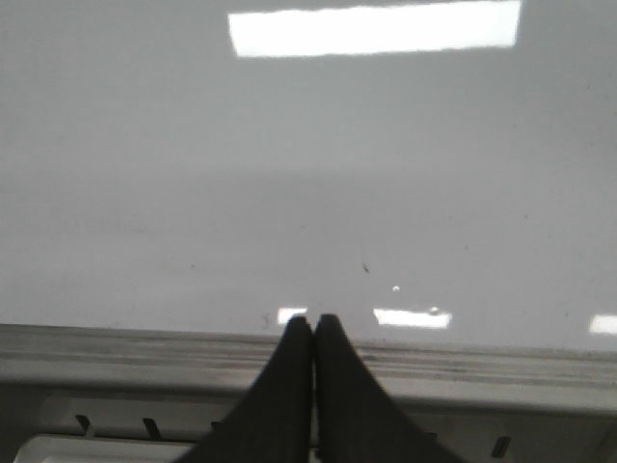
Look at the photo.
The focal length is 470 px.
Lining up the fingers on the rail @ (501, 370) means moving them 64 mm right and 32 mm down.
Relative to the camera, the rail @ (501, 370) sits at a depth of 160 mm.
